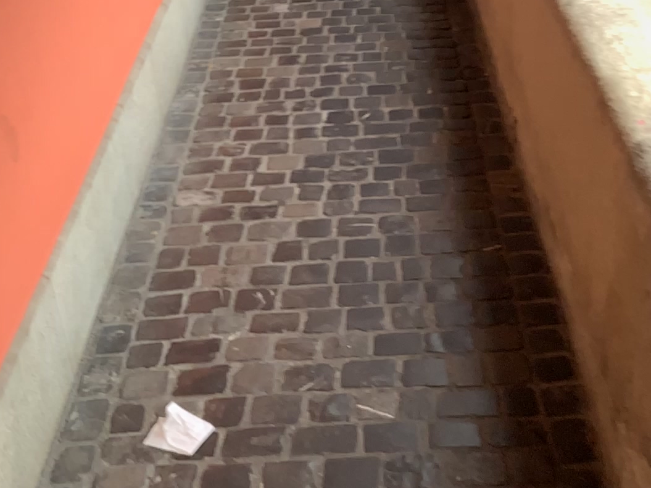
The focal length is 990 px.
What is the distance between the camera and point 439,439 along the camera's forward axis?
193 centimetres

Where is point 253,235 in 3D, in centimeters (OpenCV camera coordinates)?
(-18, -2, 262)

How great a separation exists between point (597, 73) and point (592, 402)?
637mm

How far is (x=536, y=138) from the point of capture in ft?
7.64

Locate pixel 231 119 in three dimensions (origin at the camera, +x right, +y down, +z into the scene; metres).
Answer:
(-0.30, -0.40, 3.23)

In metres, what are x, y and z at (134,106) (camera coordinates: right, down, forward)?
(-0.56, -0.40, 2.94)

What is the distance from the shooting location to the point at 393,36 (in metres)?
3.72

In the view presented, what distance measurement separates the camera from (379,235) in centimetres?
256

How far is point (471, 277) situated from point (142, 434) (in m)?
0.84

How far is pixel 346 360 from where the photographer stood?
2.15 meters

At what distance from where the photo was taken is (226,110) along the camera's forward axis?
10.8ft

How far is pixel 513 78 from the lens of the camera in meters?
2.72

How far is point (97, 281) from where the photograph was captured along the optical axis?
2387 millimetres

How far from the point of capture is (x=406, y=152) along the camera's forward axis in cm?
294
